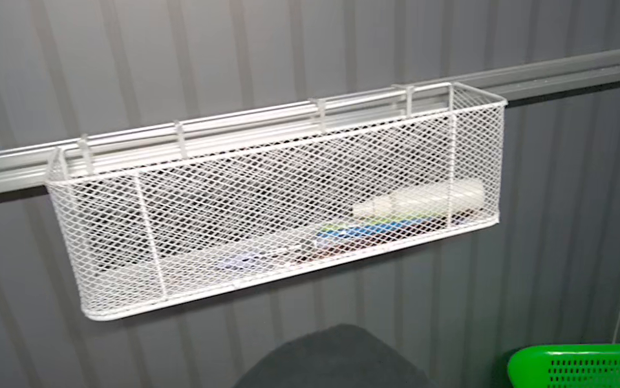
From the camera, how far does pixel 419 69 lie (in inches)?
20.30

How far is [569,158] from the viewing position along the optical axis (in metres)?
0.62

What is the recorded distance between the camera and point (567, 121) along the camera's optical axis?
1.994 feet

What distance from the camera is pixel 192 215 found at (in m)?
0.35

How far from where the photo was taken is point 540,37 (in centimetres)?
55.9

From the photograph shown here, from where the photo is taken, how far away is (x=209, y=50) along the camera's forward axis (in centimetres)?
43.4

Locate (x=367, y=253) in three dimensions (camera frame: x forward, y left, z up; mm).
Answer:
(405, -51, -54)

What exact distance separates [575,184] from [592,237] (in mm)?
98

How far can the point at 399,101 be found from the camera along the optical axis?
49.5cm

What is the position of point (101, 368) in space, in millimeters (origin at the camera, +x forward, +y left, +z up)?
(459, 241, -188)

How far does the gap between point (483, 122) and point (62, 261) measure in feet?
1.38

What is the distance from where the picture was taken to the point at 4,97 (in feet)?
1.25

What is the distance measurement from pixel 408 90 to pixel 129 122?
281 millimetres

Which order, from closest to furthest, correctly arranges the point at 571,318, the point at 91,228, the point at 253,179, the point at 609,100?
the point at 91,228, the point at 253,179, the point at 609,100, the point at 571,318

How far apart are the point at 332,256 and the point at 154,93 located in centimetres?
22.2

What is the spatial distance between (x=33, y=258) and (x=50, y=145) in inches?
4.33

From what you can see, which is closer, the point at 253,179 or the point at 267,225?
the point at 253,179

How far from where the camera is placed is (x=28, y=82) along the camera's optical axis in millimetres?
385

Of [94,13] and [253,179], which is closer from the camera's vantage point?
[253,179]

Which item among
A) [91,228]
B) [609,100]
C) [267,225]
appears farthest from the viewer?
[609,100]

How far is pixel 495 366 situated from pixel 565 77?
39.6 centimetres

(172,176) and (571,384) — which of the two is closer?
(172,176)

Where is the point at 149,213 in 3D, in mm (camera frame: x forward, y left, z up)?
(331, 125, -16)
